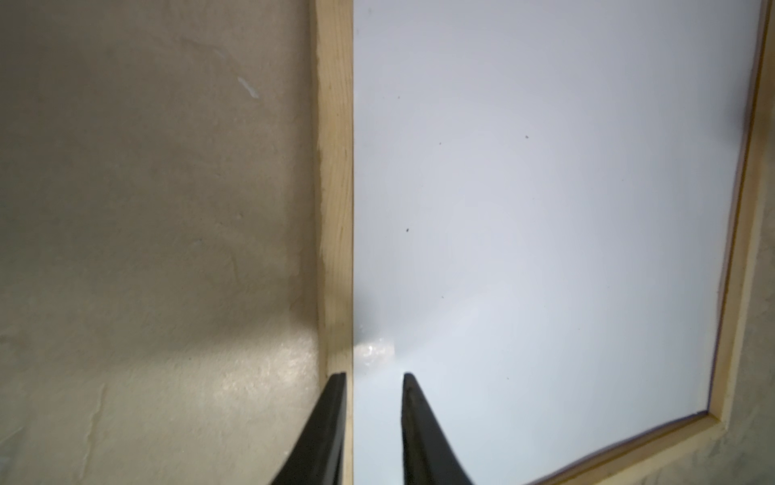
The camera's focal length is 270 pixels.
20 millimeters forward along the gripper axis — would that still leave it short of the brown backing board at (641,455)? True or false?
true
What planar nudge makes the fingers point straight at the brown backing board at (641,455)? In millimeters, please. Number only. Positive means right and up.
[199, -136]
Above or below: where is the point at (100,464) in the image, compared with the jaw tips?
below
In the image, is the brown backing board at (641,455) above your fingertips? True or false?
false
